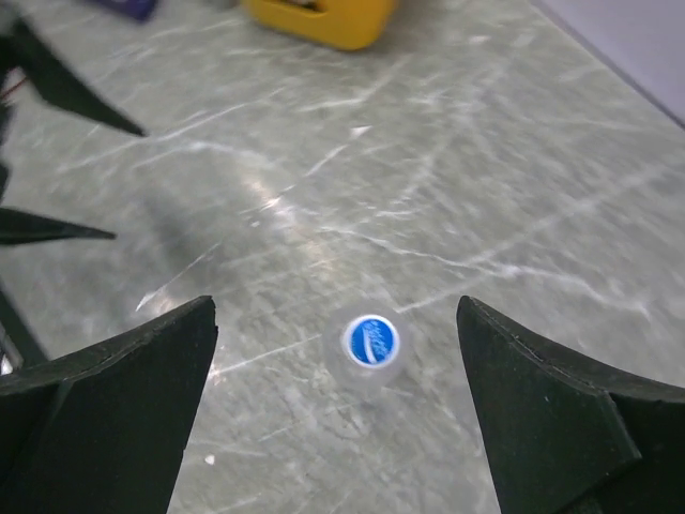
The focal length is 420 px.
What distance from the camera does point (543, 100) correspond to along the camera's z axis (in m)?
0.499

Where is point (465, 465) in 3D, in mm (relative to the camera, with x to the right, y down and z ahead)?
(111, 204, 405)

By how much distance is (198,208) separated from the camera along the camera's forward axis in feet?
1.550

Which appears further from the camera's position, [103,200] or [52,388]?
[103,200]

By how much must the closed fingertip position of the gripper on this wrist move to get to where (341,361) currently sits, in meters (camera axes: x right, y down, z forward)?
(-0.003, 0.091, 0.281)

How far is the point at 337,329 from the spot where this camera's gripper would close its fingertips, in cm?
29.5

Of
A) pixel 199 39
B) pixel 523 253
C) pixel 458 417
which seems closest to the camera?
pixel 458 417

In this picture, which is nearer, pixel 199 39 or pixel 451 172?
pixel 451 172

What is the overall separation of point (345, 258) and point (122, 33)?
410mm

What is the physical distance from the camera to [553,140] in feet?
1.594

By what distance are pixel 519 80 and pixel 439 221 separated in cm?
20.8

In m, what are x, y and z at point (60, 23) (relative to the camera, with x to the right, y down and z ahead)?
(-0.373, -0.298, 0.536)

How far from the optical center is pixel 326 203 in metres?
0.471

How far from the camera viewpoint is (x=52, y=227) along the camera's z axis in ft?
0.976

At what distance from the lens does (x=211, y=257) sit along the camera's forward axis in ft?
1.504

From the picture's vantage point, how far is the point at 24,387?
0.231 ft

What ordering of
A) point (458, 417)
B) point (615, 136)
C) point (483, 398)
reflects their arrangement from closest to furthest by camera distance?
1. point (483, 398)
2. point (458, 417)
3. point (615, 136)

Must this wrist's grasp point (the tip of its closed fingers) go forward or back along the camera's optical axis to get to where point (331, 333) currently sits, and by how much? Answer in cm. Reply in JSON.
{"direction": "forward", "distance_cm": 28.8}

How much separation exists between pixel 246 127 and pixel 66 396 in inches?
18.26

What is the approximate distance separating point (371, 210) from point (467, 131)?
14.9 cm

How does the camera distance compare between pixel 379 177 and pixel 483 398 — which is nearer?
pixel 483 398

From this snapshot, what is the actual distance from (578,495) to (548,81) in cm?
53.8

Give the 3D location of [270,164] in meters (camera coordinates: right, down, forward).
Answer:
(-0.092, -0.104, 0.484)

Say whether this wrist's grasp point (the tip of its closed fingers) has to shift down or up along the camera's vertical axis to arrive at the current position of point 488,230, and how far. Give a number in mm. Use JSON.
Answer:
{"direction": "up", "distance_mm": 45}

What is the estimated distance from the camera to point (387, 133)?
1.611 feet

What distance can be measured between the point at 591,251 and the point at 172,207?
0.465 metres

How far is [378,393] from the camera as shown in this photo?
422 millimetres
